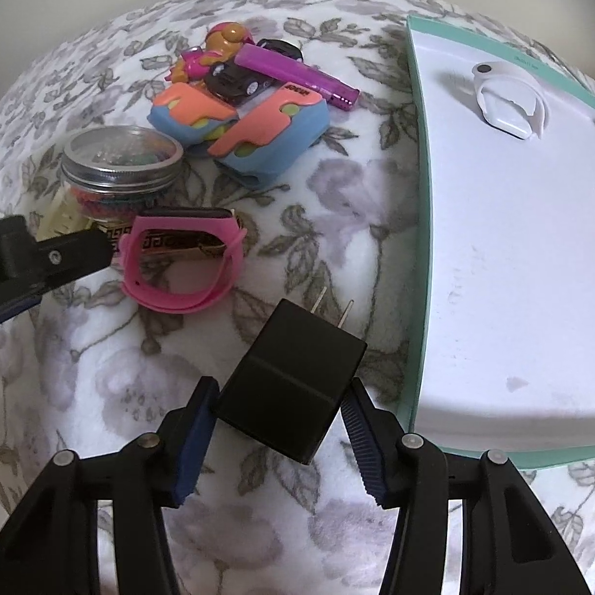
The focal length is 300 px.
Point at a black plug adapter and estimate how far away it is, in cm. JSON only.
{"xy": [291, 380], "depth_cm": 10.3}
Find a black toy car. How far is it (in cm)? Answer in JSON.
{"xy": [237, 80], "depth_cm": 14.7}
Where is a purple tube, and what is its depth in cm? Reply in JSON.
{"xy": [296, 75], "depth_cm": 14.4}
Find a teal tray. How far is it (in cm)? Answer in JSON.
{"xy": [516, 278], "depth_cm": 11.9}
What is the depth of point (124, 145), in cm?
13.3
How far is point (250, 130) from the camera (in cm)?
14.1
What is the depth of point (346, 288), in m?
0.136
